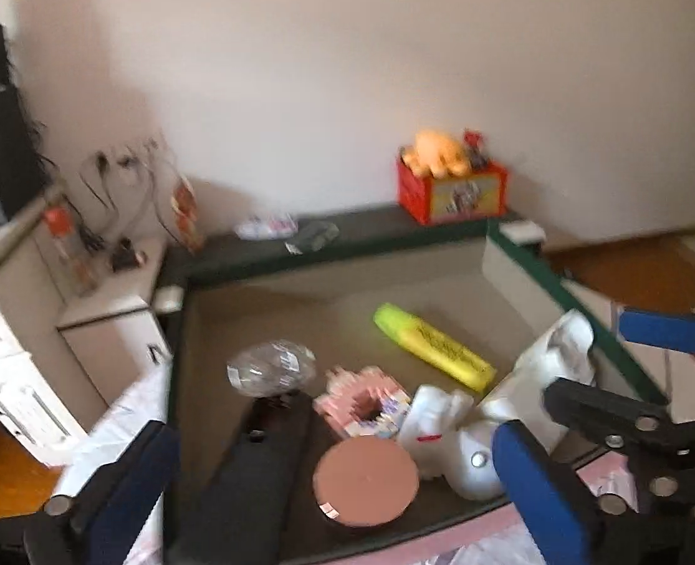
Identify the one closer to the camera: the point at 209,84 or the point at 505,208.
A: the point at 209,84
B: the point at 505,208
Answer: A
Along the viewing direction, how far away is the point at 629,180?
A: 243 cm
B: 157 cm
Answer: B
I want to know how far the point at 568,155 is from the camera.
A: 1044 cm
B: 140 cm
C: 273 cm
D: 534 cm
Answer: B
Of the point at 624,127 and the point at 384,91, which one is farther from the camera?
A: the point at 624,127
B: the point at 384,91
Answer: A
